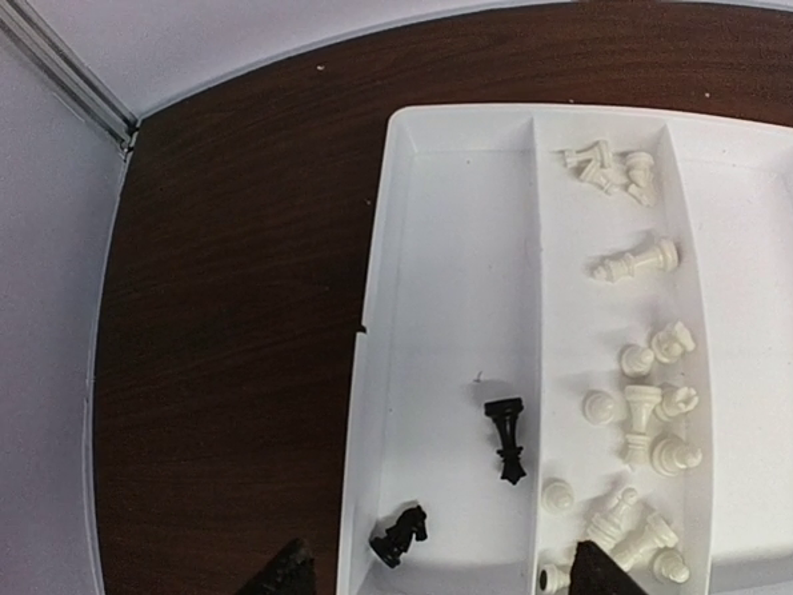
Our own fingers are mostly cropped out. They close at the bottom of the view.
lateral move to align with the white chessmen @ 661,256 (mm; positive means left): -119
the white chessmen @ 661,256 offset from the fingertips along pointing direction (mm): 156
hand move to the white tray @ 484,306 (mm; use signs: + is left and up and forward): (-22, 2, 159)
